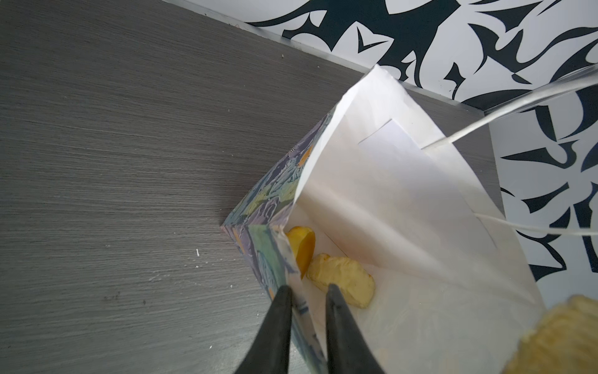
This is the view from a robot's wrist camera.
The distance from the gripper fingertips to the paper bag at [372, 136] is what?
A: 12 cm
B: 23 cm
A: 12 cm
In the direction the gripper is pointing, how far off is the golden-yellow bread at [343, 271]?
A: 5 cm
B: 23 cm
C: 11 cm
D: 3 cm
C: 11 cm
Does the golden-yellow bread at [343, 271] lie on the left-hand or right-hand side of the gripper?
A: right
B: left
A: right
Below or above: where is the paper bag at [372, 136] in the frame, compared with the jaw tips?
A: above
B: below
A: above
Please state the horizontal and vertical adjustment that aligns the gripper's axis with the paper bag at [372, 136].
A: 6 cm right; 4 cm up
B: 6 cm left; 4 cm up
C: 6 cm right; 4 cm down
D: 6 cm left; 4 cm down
A: 6 cm right; 4 cm up
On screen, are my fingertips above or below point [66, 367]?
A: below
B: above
B: above
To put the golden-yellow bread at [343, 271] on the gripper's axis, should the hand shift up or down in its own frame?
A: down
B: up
A: down
